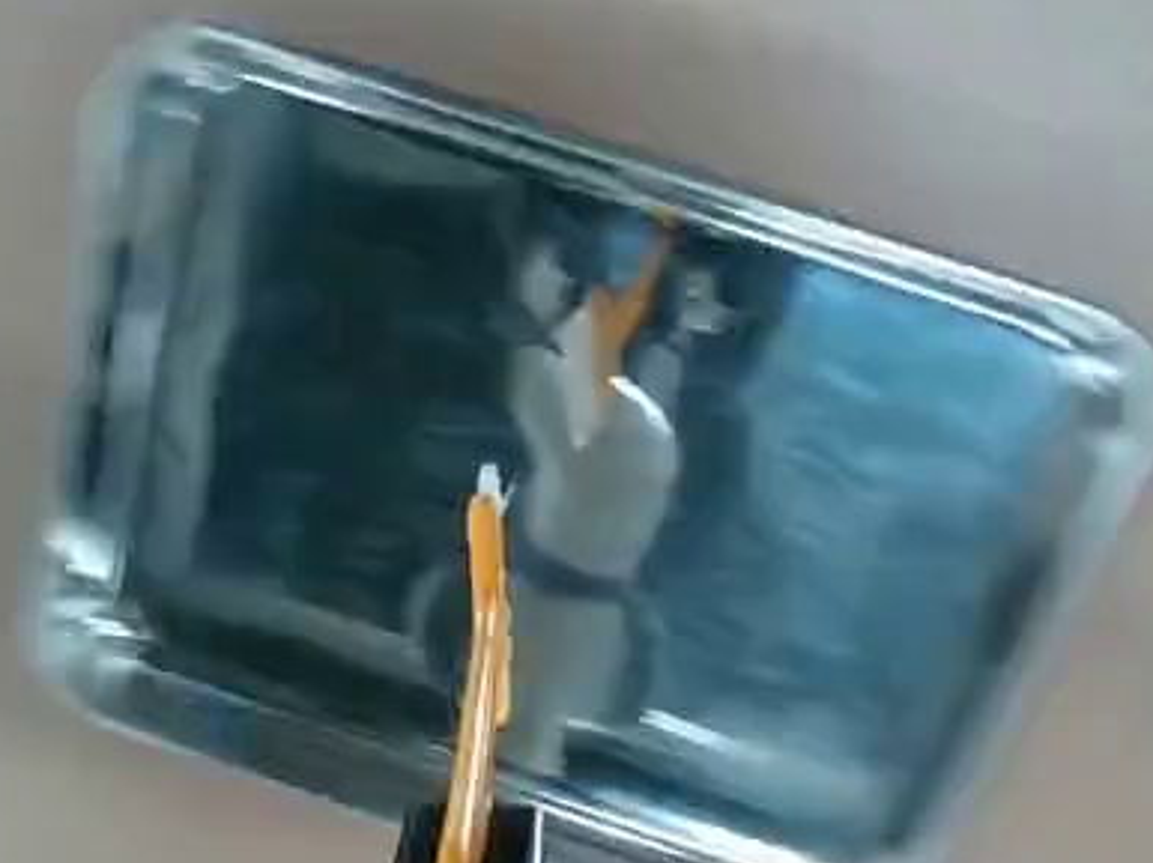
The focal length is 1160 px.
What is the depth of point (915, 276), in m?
0.287
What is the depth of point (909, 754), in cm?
33.1
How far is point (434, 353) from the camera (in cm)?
31.9
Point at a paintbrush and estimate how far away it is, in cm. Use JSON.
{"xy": [476, 685], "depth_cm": 17.0}
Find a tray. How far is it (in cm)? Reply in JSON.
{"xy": [279, 416], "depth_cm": 33.3}
